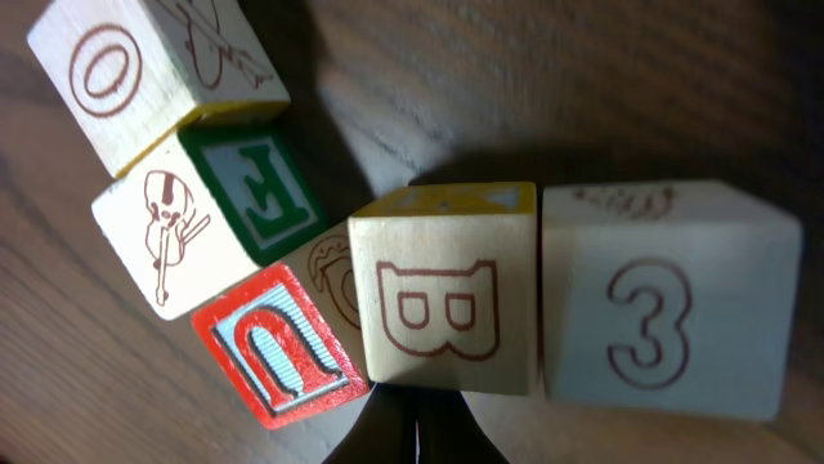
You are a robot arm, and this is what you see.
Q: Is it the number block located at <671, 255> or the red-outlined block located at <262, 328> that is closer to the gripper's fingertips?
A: The red-outlined block
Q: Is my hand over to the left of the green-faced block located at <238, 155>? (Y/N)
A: N
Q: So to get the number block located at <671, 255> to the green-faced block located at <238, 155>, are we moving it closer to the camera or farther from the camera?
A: Farther
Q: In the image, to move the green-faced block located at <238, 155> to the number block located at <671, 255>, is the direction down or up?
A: Down
